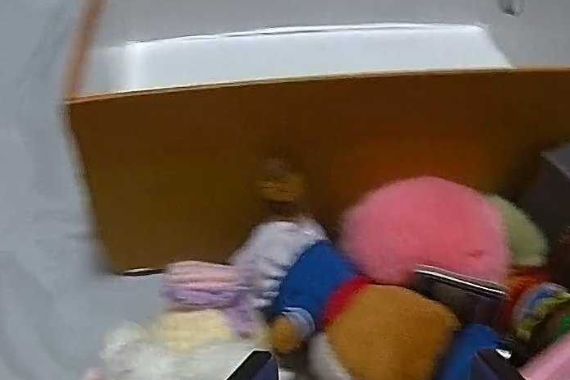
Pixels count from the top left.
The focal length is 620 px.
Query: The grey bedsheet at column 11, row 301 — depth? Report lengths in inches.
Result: 10.7 inches
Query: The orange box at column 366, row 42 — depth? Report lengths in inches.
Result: 17.6 inches
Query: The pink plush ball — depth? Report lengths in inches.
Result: 10.7 inches
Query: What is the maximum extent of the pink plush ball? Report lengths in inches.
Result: 2.9 inches
